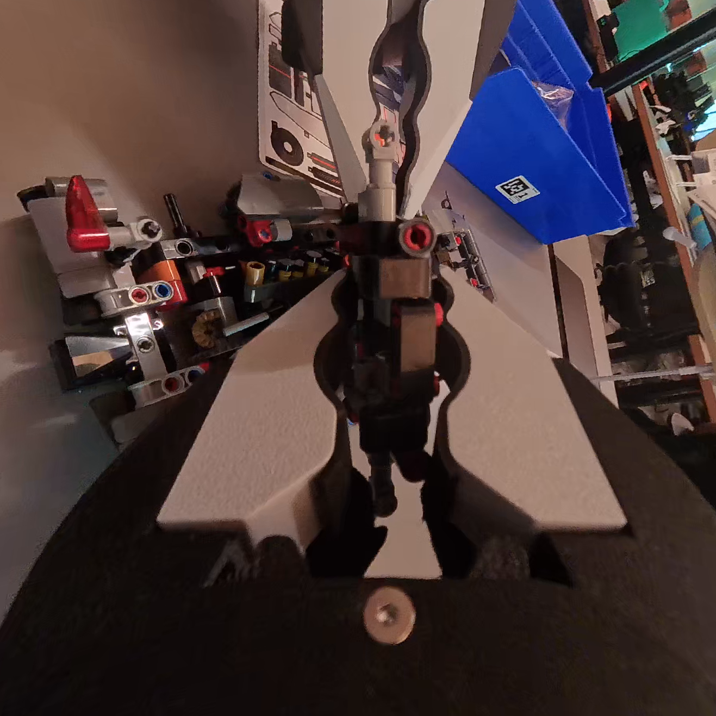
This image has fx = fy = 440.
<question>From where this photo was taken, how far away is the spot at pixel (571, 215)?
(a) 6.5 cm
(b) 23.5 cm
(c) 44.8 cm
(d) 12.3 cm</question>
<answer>c</answer>
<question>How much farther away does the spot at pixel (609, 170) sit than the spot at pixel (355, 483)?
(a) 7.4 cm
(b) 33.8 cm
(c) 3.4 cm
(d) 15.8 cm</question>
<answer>b</answer>
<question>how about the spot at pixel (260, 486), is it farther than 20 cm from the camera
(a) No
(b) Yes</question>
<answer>a</answer>
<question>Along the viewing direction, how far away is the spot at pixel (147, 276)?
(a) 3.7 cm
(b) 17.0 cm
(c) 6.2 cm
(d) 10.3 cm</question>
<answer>b</answer>
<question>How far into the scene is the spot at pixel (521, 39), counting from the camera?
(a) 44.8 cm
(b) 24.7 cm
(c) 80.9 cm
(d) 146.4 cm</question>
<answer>a</answer>
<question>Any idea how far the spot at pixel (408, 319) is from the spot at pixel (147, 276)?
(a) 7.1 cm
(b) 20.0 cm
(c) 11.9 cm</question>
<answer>c</answer>
